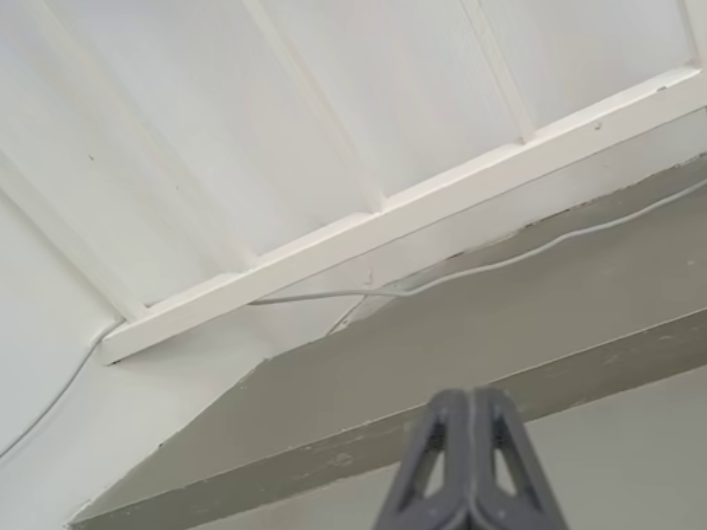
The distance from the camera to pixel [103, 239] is 98.6 centimeters.
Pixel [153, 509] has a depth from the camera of 97.5 centimeters.
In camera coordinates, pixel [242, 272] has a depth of 92.0 centimeters.
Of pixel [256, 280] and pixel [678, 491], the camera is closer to pixel [678, 491].
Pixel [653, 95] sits 70.6 centimeters from the camera.
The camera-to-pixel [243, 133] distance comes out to 108.9 centimeters.
